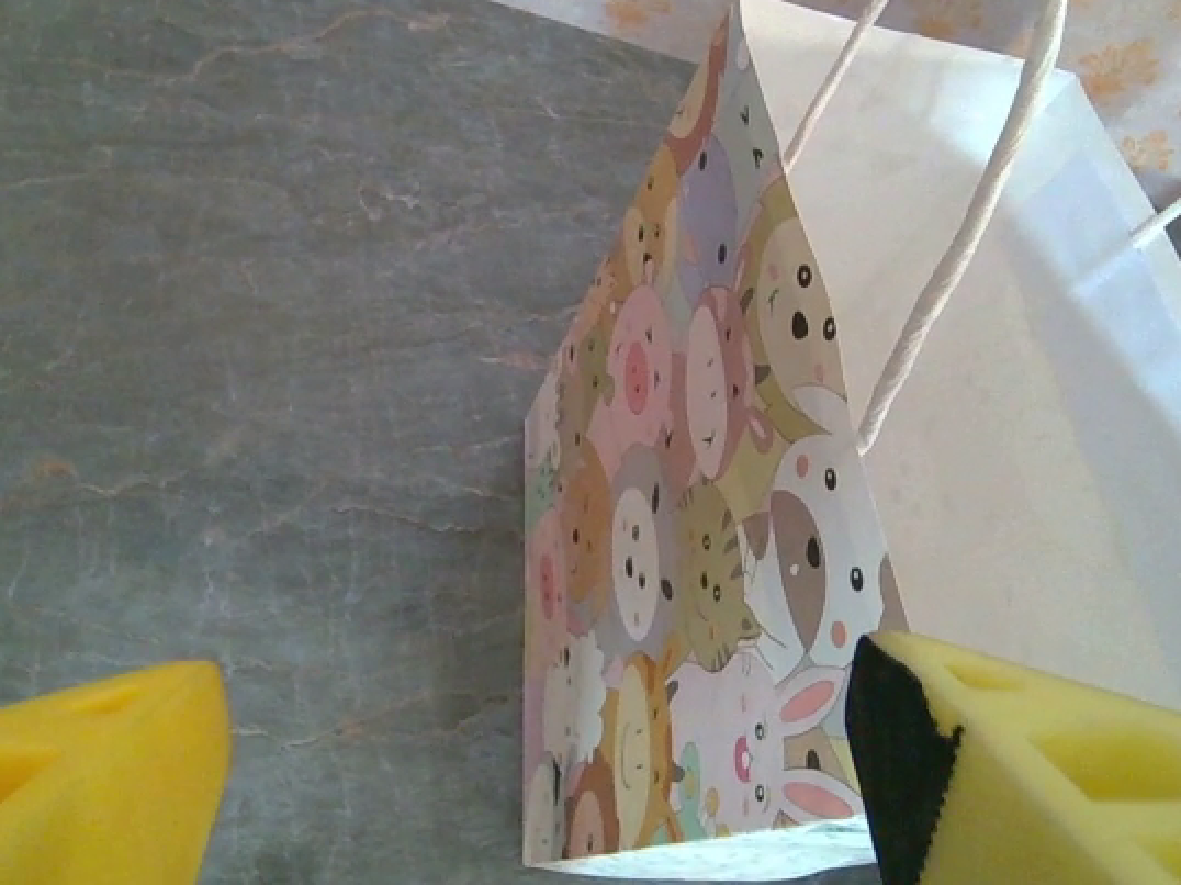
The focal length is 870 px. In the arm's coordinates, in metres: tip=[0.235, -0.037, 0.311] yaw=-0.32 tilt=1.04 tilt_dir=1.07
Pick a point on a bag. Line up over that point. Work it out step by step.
Bag: pixel (734, 666)
Where the gripper would land: (330, 845)
Gap right in the image ≈ 0.081 m
Gap up in the image ≈ 0.030 m
Image right, in the arm's axes = (cos(yaw), sin(yaw)) = (cos(-0.32), sin(-0.32)) = (0.949, -0.315)
Image up, in the arm's axes = (-sin(yaw), cos(yaw)) = (0.315, 0.949)
Move = gap right · image right + gap up · image up = 0.081 · (0.949, -0.315) + 0.030 · (0.315, 0.949) = (0.086, 0.003) m
New position = tip + move = (0.235, -0.037) + (0.086, 0.003) = (0.321, -0.034) m
Length of the move = √(0.086² + 0.003²) = 0.086 m
Already lined up (within 0.02 m)? 0.086 ≥ 0.02, so no
